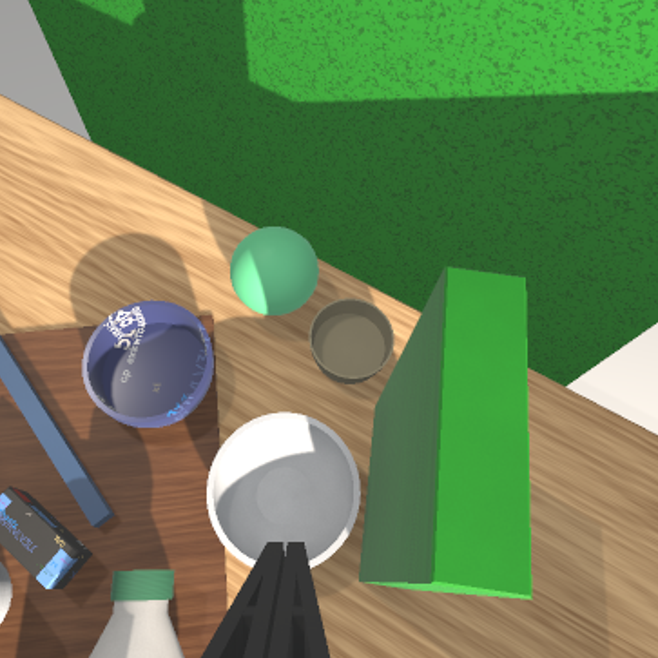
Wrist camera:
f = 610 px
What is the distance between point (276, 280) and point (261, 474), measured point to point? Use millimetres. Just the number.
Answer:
114
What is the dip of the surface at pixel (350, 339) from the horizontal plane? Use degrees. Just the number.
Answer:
0
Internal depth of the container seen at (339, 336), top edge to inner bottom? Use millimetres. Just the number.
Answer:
17
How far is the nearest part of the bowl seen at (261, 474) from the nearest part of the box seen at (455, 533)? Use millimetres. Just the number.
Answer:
7
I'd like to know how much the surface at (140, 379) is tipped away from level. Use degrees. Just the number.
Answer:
0
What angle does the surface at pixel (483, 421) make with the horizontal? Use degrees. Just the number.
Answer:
0
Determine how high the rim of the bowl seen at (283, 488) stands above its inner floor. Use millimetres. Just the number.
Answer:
29
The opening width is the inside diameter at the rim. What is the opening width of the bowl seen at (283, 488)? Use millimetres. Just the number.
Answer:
75
